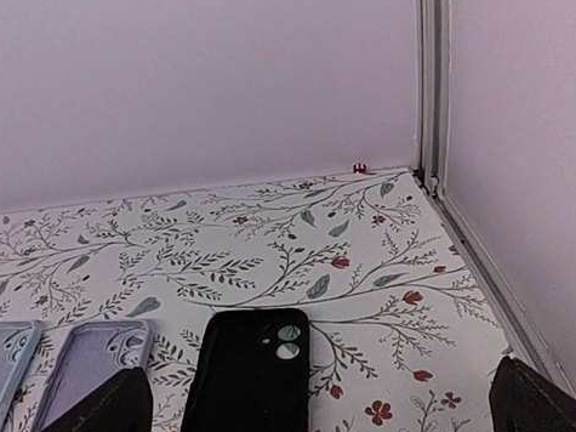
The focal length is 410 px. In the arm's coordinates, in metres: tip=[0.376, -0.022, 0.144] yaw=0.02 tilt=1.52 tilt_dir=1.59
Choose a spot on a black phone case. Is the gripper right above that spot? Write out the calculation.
Black phone case: pixel (244, 427)
Where the gripper would land: below the image
Offset right in the image ≈ -0.055 m
Offset up in the image ≈ 0.064 m
Image right, in the arm's axes = (cos(yaw), sin(yaw)) = (cos(0.02), sin(0.02)) = (1.000, 0.020)
Image up, in the arm's axes = (-sin(yaw), cos(yaw)) = (-0.020, 1.000)
Move = offset right × image right + offset up × image up = -0.055 × (1.000, 0.020) + 0.064 × (-0.020, 1.000) = (-0.056, 0.063) m
Target = tip + move = (0.376, -0.022) + (-0.056, 0.063) = (0.320, 0.041) m
Length of the move = √((-0.056)² + 0.063²) = 0.084 m
Lined up (within 0.02 m)? 0.084 ≥ 0.02, so no
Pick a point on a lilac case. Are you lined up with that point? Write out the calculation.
Lilac case: pixel (101, 348)
Where the gripper would land: below the image
Offset right in the image ≈ -0.176 m
Offset up in the image ≈ 0.124 m
Image right, in the arm's axes = (cos(yaw), sin(yaw)) = (cos(0.02), sin(0.02)) = (1.000, 0.020)
Image up, in the arm's axes = (-sin(yaw), cos(yaw)) = (-0.020, 1.000)
Move = offset right × image right + offset up × image up = -0.176 × (1.000, 0.020) + 0.124 × (-0.020, 1.000) = (-0.178, 0.120) m
Target = tip + move = (0.376, -0.022) + (-0.178, 0.120) = (0.198, 0.098) m
Length of the move = √((-0.178)² + 0.120²) = 0.215 m
Lined up (within 0.02 m)? 0.215 ≥ 0.02, so no
